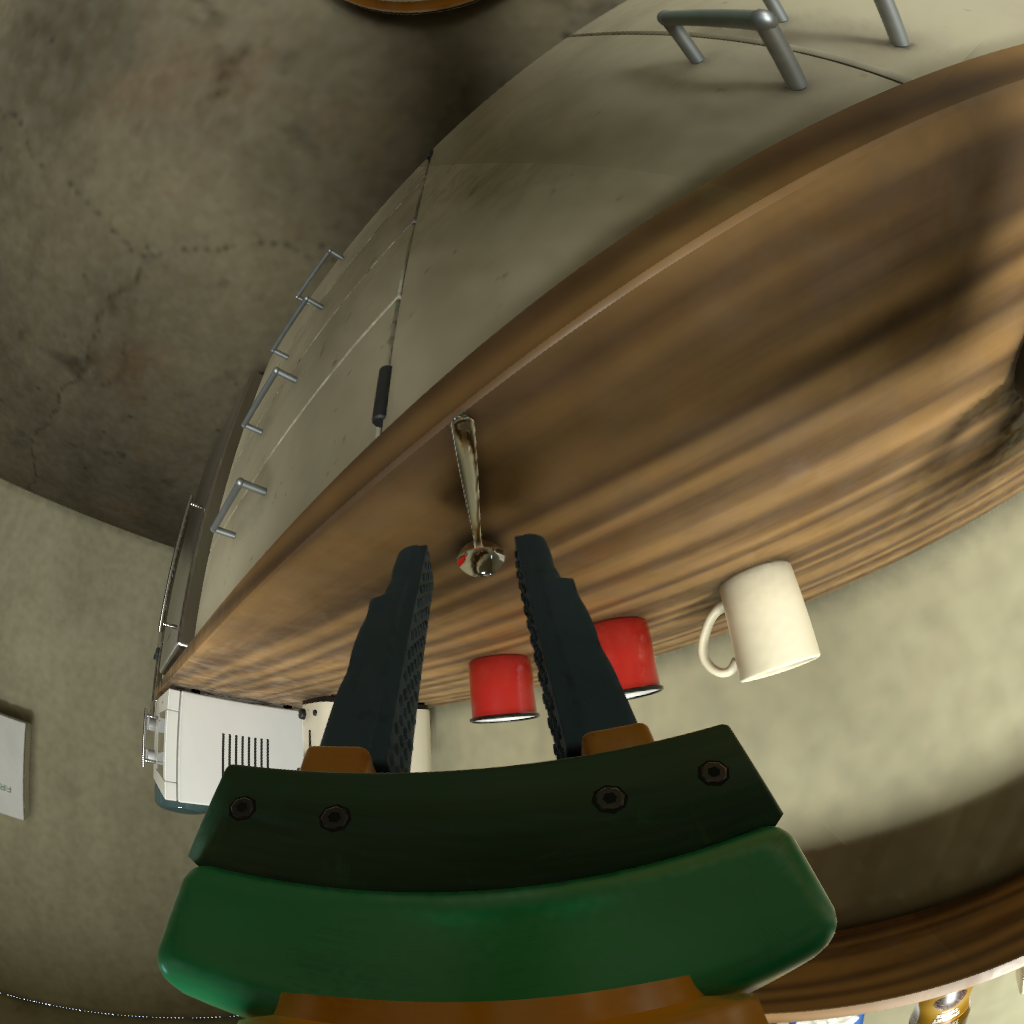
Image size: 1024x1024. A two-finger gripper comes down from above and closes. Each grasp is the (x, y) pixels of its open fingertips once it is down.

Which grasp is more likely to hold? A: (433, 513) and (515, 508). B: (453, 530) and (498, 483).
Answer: A

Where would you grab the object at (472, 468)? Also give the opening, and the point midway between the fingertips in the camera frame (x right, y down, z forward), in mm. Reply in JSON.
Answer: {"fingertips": [[421, 506], [524, 505]], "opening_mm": 52, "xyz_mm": [-19, -3, 221]}

